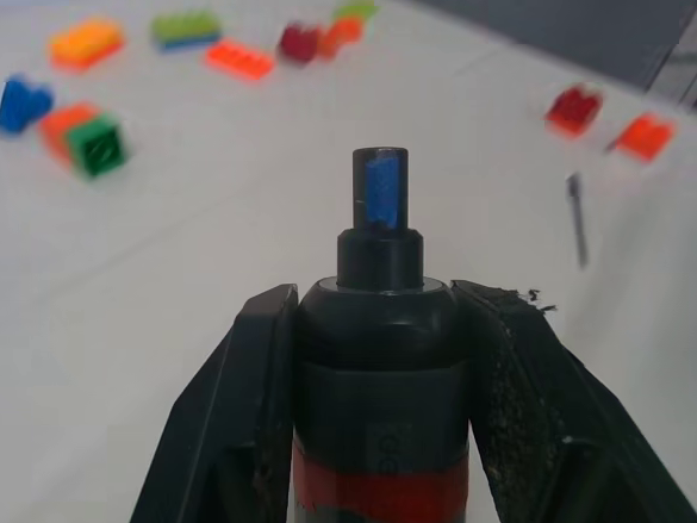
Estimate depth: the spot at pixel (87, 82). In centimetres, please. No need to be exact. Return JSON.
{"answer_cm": 38}
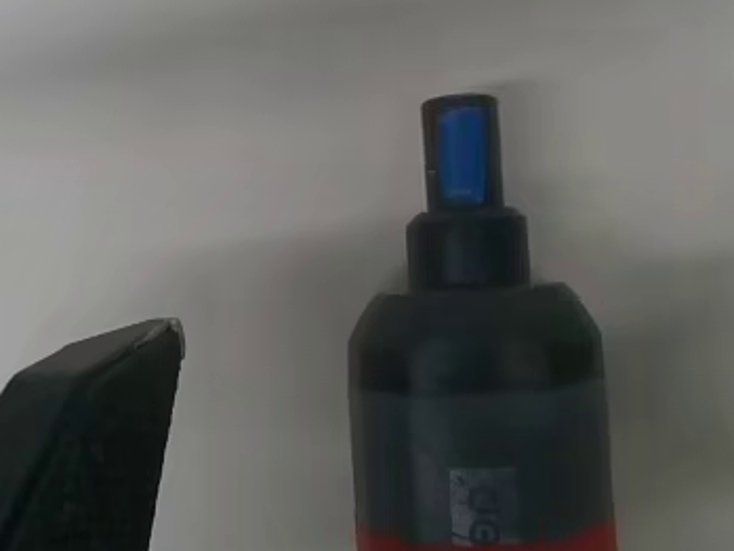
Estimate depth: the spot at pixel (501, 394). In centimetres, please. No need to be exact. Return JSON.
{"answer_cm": 10}
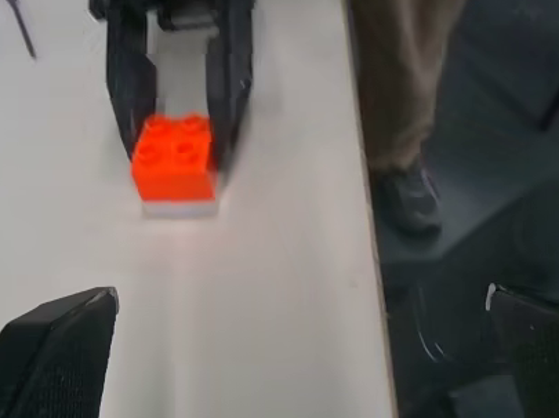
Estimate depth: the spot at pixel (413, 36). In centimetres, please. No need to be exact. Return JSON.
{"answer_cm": 85}
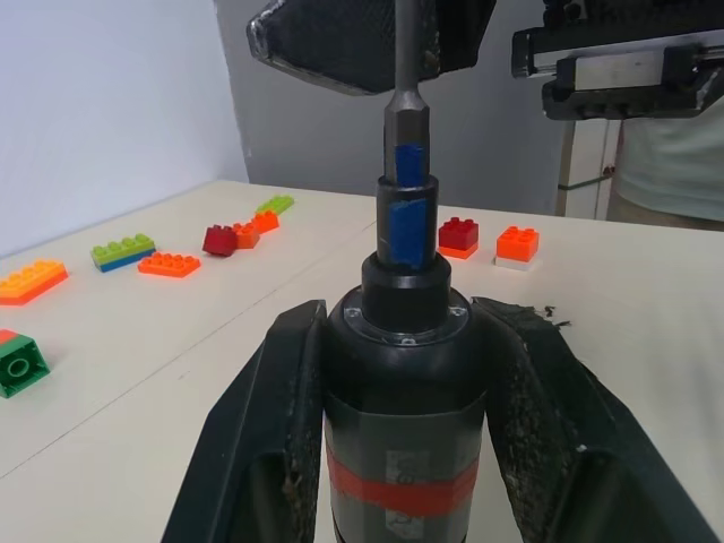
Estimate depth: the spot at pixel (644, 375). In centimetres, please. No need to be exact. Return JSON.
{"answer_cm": 28}
